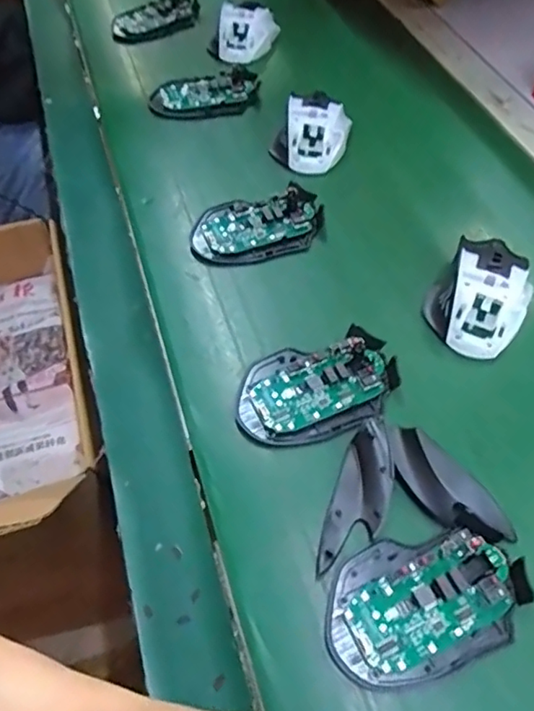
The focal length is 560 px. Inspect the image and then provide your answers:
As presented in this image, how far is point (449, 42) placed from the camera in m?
0.696

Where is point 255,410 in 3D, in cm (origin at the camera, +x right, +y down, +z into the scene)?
(-0.8, 3.8, 38.1)

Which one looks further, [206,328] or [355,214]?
[355,214]

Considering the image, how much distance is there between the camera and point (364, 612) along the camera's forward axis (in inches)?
12.07

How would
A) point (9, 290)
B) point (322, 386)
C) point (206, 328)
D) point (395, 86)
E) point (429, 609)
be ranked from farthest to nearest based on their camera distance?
point (9, 290), point (395, 86), point (206, 328), point (322, 386), point (429, 609)

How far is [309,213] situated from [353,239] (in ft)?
0.147

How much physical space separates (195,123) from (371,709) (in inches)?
20.93

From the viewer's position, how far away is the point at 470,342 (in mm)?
413

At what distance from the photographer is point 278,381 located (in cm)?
39.2

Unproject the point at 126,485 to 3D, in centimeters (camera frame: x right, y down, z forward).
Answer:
(-8.9, 8.3, 35.3)

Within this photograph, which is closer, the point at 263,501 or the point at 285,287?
the point at 263,501

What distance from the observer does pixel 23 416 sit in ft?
2.038

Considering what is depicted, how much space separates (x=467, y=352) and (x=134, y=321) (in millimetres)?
251

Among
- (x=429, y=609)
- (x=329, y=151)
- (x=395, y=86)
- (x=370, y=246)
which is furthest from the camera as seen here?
(x=395, y=86)

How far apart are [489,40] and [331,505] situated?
669 millimetres

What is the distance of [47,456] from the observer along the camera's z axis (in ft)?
1.945

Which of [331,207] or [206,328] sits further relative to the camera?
[331,207]

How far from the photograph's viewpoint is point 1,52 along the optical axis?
2.458 ft

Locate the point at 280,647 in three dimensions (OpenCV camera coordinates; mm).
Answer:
(7, 159, 304)

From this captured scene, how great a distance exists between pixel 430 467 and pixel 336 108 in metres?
0.370

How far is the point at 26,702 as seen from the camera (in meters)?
0.156

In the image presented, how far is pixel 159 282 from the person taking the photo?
459mm

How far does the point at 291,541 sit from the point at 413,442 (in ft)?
0.331
